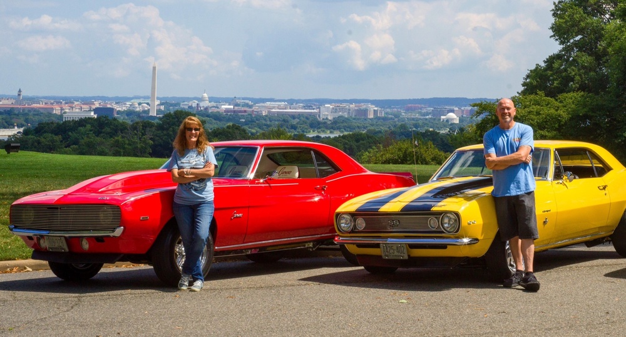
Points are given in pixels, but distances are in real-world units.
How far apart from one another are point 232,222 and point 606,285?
3854 mm

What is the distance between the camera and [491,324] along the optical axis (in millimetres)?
6637

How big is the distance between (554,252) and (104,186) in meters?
6.22

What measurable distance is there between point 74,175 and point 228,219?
28585 mm

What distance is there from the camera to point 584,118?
59.5 metres

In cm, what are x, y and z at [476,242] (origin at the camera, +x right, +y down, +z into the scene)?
(156, 71, 825)

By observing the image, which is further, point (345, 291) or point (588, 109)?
point (588, 109)

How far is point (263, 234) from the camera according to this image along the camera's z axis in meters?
9.42

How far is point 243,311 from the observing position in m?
7.27

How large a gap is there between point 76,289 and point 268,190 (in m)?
2.32

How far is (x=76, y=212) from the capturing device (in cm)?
838

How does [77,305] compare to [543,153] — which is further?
[543,153]

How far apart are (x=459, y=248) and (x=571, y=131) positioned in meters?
55.2

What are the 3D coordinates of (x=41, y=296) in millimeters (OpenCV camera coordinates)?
(-2531, 1191, 8008)

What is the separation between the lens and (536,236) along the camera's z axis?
8156 mm

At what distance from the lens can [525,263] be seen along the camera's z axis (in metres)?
8.20

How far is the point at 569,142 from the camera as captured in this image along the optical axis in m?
10.5

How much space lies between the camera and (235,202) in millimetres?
9109

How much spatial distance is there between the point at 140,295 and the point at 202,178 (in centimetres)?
126

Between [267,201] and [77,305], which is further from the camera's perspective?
[267,201]

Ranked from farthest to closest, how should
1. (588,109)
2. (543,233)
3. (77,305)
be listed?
(588,109)
(543,233)
(77,305)

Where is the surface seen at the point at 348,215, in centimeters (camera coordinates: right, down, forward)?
(38, 50, 905)

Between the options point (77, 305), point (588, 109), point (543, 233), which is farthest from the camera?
point (588, 109)
